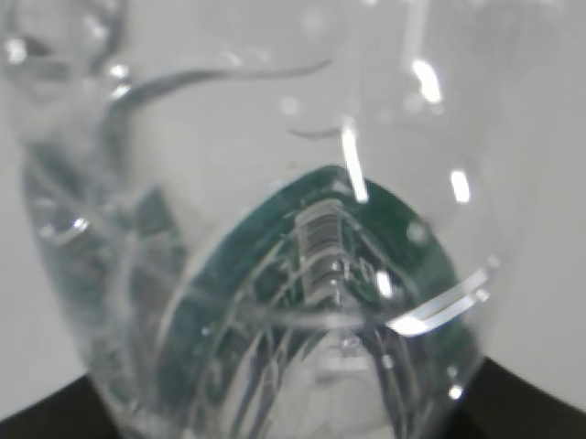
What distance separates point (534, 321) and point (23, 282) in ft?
1.21

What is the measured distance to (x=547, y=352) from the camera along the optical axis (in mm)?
283

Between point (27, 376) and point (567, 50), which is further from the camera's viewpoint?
point (27, 376)

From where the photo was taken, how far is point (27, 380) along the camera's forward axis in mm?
370

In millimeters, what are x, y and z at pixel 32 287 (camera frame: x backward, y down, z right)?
(-359, 67, -208)

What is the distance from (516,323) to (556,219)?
73 millimetres

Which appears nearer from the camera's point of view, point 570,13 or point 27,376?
point 570,13

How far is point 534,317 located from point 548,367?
0.03 meters

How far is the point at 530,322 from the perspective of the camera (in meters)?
0.29

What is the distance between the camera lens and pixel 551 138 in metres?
0.30

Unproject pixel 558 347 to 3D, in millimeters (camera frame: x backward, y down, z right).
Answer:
(-281, 90, 164)

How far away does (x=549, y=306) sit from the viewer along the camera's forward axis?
28.7cm

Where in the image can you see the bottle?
[276, 230]

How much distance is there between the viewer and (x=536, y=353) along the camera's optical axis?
28.6 cm

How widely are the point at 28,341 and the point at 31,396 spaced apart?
49mm

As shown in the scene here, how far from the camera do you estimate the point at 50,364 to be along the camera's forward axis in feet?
1.28

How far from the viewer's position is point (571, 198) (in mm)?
292
